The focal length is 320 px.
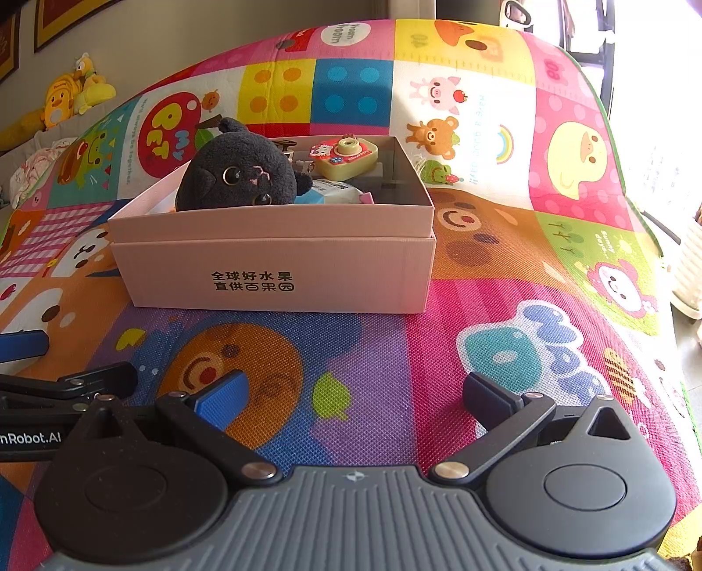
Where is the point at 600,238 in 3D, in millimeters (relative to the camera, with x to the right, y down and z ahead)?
(334, -78, 348)

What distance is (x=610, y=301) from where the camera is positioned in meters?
0.276

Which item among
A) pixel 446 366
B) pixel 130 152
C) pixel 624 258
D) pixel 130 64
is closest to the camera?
pixel 446 366

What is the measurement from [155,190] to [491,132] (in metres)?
0.388

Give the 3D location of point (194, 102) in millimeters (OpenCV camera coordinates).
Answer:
(-222, -267, 354)

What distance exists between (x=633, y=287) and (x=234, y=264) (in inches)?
17.04

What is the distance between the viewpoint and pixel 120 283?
8.65 inches

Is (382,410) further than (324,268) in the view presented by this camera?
No

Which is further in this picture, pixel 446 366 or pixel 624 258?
pixel 624 258

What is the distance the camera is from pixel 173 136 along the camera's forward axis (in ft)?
1.196

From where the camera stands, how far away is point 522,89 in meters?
0.334

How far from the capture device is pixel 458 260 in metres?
0.236

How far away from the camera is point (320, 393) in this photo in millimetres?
150

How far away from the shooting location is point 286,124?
1.200 ft

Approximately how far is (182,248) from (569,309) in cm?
25.5

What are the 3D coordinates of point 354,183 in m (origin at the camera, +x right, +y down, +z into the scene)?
(0.000, -0.101, 0.283)

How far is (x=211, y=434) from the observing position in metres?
0.066

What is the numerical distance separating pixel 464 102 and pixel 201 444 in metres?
0.437

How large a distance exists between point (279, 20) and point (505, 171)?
1075 mm

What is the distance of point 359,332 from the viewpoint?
182 millimetres

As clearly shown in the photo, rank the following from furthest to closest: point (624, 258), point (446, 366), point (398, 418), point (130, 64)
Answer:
point (130, 64), point (624, 258), point (446, 366), point (398, 418)

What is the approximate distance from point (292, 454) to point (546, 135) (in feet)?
1.545

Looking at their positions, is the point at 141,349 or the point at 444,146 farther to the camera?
the point at 444,146
